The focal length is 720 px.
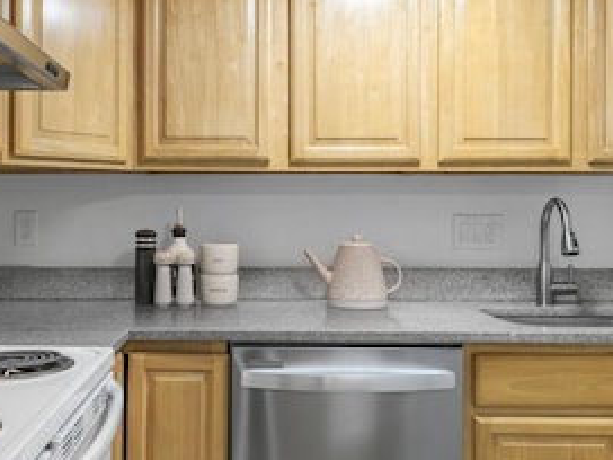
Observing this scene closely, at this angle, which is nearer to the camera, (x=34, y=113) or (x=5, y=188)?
(x=34, y=113)

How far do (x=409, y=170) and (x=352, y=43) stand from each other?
44 centimetres

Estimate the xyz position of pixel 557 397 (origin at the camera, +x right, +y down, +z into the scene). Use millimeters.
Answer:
(663, 448, 2066)

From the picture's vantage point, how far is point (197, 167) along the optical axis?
2.31 metres

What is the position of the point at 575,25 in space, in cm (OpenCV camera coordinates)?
(83, -64, 238)

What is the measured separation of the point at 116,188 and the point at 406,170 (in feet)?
3.33

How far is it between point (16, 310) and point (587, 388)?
1686mm

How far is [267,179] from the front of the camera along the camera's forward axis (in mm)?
2590

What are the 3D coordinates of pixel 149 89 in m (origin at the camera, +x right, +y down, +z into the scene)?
(-0.50, -0.45, 2.25)

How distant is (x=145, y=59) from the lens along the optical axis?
225cm

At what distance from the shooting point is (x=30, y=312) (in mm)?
2180

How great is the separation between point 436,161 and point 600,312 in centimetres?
78

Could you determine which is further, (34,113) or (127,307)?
(127,307)

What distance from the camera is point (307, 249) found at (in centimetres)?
260

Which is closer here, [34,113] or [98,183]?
[34,113]

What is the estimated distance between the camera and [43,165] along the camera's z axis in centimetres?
202

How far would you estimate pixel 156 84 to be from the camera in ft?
7.42

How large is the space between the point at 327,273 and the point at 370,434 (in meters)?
0.62

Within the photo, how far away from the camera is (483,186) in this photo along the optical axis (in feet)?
8.74

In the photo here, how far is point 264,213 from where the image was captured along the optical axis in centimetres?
259

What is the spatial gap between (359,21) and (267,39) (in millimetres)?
300
